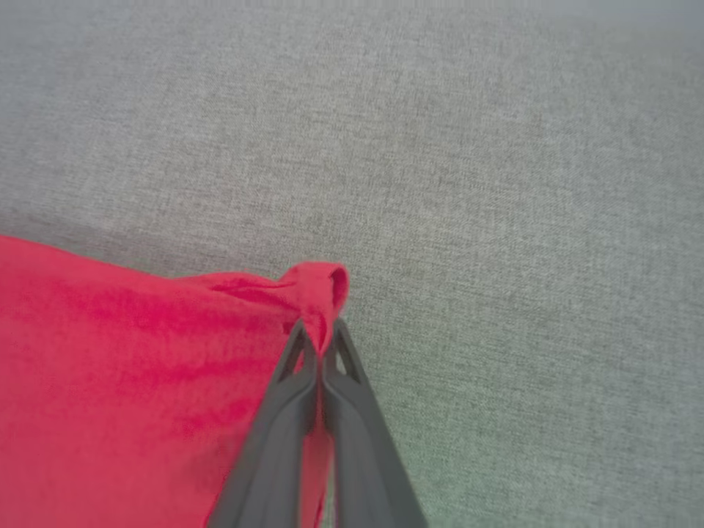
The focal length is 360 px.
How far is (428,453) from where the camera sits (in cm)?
12.9

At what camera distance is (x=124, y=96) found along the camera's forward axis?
0.163m

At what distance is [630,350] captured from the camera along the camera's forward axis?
13.9 centimetres

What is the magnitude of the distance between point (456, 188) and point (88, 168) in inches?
6.36

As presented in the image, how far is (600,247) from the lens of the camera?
0.148 meters

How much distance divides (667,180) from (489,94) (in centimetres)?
8.0

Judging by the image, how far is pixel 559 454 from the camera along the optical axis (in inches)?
5.15

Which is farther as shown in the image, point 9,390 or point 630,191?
point 630,191

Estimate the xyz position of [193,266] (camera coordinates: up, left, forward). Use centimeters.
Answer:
(-0.1, 6.4, 14.0)

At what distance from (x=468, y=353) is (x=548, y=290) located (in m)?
0.038

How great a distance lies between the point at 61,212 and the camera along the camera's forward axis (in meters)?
0.146

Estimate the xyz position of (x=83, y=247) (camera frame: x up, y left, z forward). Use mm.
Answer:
(7, 114, 142)

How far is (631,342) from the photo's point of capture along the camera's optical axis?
14.0 centimetres

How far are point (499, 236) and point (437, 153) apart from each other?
0.043m

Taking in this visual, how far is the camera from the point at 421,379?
0.134m

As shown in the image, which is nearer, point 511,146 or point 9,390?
point 9,390

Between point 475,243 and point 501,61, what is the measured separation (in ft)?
0.298

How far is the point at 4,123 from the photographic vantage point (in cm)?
15.9

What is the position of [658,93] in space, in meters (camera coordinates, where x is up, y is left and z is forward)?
(0.076, -0.136, 0.170)

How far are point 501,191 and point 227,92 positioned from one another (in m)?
0.128
